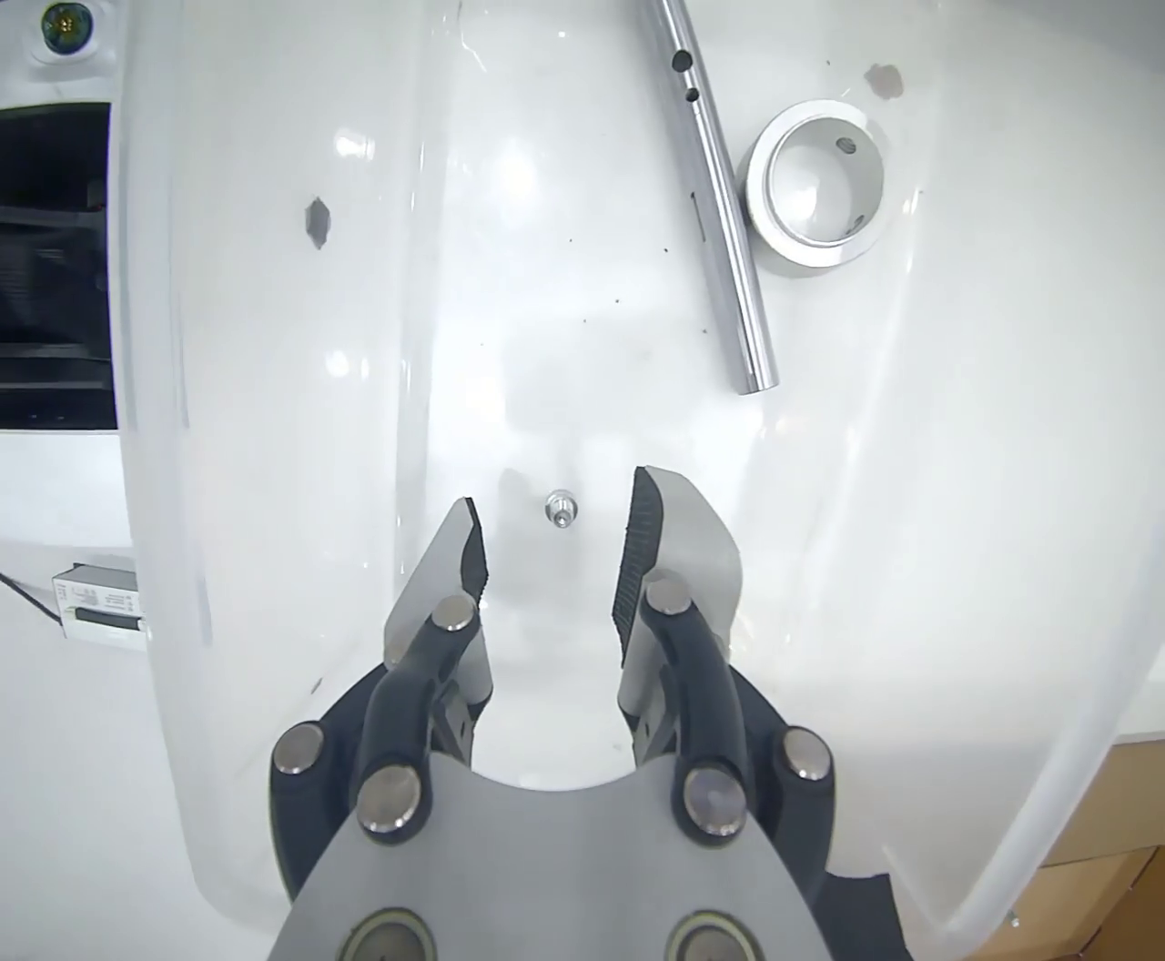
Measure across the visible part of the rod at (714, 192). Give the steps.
Actual size ≈ 1.5 cm
Endpoints: (691, 198), (735, 187)
Apparent size = √((735 - 691)² + (198 - 187)²) = 45 px
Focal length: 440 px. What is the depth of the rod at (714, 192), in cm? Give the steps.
Distance = focal length · actual size / apparent size = 440 · 1.5 / 45 = 14.7 cm
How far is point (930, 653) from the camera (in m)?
0.193
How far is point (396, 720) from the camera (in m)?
0.067
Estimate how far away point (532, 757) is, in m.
0.200
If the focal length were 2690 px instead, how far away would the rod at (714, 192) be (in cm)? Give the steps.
Distance = focal length · actual size / apparent size = 2690 · 1.5 / 45 = 89.7 cm
